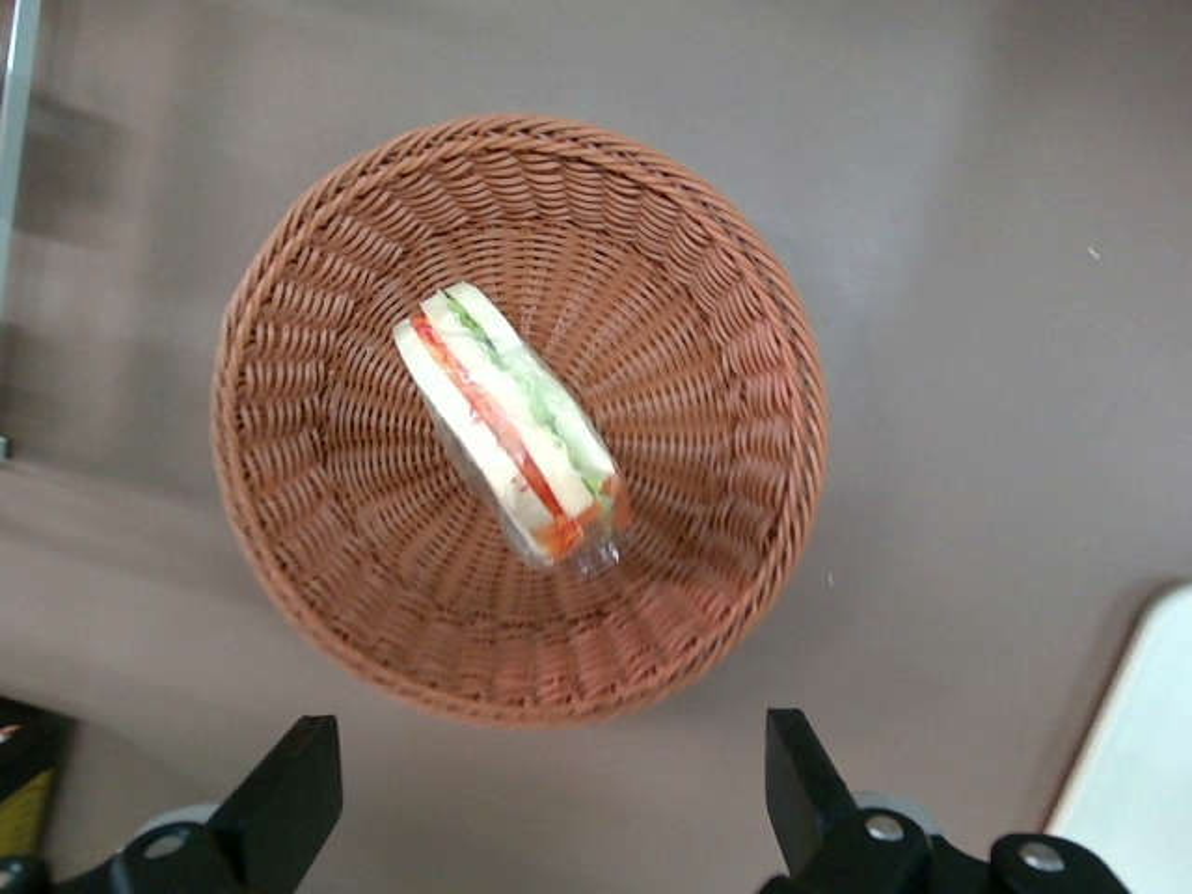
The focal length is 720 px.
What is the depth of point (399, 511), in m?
0.390
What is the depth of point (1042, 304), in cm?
38.3
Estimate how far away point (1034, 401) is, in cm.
39.1
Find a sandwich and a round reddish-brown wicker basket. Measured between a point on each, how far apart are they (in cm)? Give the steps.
Sandwich: at (509, 427), depth ≈ 29.2 cm
Round reddish-brown wicker basket: at (336, 557), depth ≈ 38.2 cm
Difference across the image ≈ 12.2 cm
Depth difference = 38.2 - 29.2 = 9.0 cm
Total distance = √(difference across the image² + depth difference²) = √(12.2² + 9.0²) = 15.2 cm
